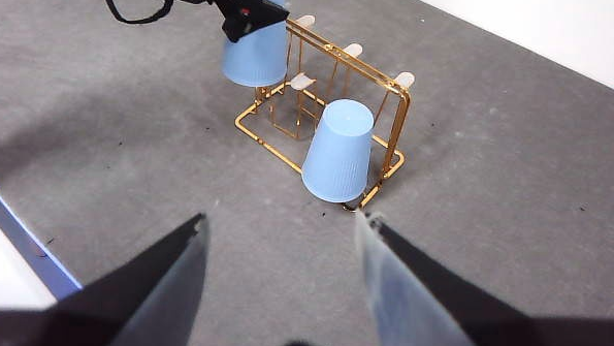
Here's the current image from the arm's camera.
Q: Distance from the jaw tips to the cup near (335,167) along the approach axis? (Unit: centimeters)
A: The approach-axis offset between the TCP and the cup near (335,167) is 35.6cm.
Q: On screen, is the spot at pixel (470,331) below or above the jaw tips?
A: The spot at pixel (470,331) appears below the jaw tips in the image.
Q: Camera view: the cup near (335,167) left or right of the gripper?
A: To bring the tool in line with the cup near (335,167), nudge it right.
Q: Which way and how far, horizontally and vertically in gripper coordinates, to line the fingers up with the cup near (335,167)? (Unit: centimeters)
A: Aligning the claw with the cup near (335,167) in the tool frame takes 5.0cm to the right and 15.0cm down.
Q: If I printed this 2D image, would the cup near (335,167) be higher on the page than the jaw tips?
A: Yes.
